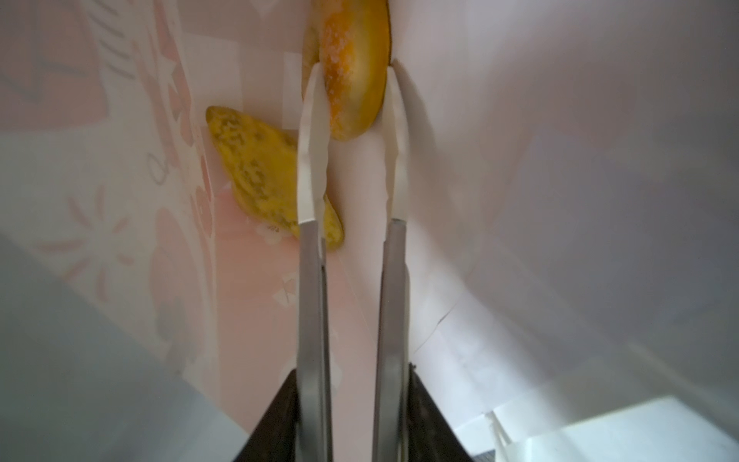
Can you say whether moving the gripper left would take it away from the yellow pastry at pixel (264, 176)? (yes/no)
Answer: No.
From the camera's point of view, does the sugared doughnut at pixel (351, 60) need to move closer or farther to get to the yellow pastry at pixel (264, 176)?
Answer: farther
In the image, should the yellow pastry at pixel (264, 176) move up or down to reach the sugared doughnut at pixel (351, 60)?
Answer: up
